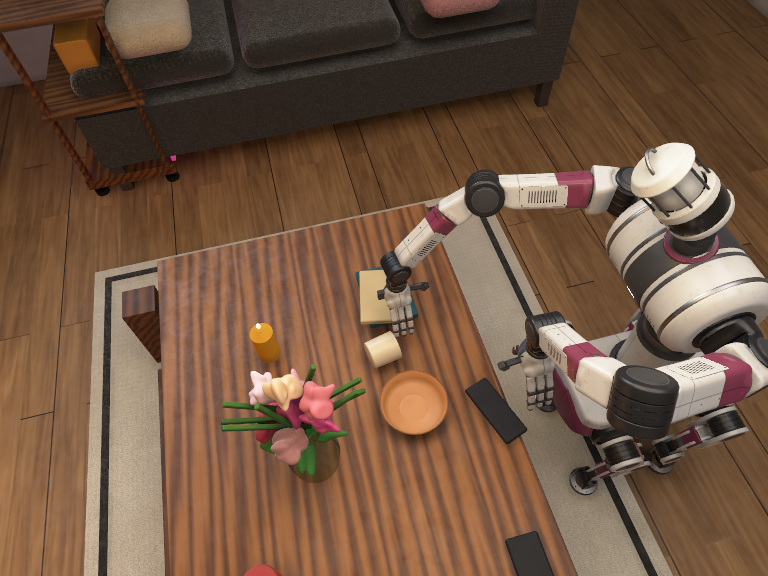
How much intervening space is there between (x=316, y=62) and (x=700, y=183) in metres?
2.135

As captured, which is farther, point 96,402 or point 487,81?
point 487,81

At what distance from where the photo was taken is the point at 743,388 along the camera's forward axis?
1028 mm

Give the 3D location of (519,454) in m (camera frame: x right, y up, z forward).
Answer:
(0.382, -0.470, 1.616)

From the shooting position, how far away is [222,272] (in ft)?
6.601

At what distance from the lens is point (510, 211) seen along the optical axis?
9.223 feet

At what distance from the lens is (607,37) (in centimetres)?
359.4

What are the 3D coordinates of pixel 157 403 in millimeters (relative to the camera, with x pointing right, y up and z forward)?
(-902, -460, 2281)

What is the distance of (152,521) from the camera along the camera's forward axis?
2.027 metres

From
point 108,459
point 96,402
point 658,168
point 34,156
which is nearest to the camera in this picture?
point 658,168

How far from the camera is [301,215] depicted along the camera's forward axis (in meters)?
2.843

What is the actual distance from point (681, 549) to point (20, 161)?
359.1 cm

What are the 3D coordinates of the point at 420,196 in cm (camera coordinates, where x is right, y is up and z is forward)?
(18.4, 46.1, 288.8)

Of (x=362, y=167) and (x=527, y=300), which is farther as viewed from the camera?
(x=362, y=167)

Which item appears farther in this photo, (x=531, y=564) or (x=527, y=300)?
(x=527, y=300)

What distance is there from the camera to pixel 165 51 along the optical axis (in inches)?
97.04

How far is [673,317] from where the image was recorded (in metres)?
1.151

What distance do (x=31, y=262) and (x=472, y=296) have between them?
6.852 feet

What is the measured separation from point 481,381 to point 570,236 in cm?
126.0

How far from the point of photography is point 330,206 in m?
2.870

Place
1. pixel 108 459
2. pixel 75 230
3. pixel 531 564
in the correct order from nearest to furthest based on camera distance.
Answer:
pixel 531 564 < pixel 108 459 < pixel 75 230

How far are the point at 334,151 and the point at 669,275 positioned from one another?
2.223 meters

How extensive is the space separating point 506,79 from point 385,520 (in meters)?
2.344
